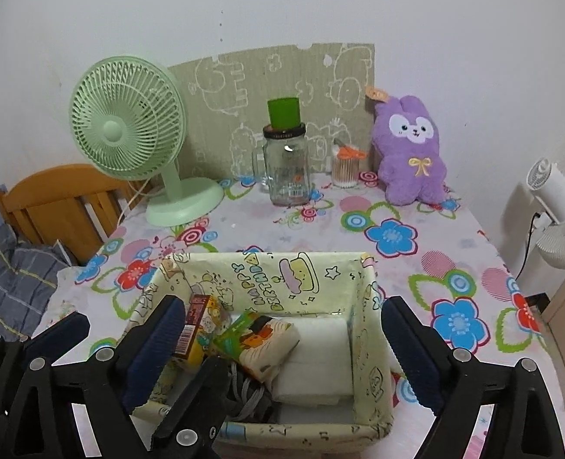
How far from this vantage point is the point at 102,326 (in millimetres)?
290

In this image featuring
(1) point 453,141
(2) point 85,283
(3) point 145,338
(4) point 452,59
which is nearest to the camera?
(3) point 145,338

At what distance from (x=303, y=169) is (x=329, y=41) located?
0.27m

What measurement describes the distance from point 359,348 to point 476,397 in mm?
155

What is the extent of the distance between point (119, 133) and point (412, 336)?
0.41 meters

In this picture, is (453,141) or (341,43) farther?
(453,141)

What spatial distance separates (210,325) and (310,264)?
11.1 centimetres

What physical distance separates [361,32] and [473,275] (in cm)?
47.0

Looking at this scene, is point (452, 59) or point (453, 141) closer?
point (452, 59)

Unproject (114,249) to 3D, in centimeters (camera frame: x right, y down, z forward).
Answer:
(-31.6, 3.9, 43.1)

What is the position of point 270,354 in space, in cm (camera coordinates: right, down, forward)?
(-1.0, 10.0, 19.8)

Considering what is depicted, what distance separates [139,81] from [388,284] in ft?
1.41

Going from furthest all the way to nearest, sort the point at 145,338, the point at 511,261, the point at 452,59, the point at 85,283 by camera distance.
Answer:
the point at 511,261
the point at 452,59
the point at 85,283
the point at 145,338

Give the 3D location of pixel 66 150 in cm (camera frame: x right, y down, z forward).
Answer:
(-64.1, -23.1, 57.1)

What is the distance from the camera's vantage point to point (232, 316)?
28.1 cm

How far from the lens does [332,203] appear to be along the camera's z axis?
1.544 feet

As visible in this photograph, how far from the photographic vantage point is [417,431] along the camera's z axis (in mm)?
163

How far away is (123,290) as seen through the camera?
346 mm

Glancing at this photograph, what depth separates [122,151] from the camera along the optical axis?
34.3 centimetres

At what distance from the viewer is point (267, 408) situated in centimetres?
17.8

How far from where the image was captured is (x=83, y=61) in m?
0.42

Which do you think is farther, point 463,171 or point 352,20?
point 463,171

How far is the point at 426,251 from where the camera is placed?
0.35 meters
